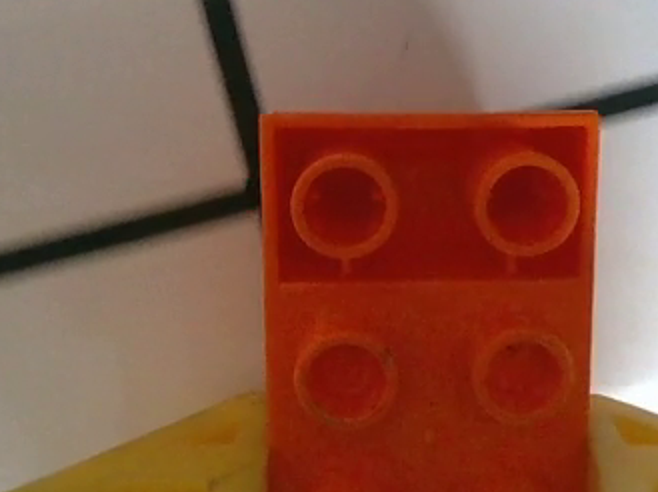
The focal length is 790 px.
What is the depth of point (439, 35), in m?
0.096
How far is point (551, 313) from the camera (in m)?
0.072
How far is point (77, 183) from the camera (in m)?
0.093
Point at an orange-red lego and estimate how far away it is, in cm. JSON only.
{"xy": [431, 269], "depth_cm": 7.2}
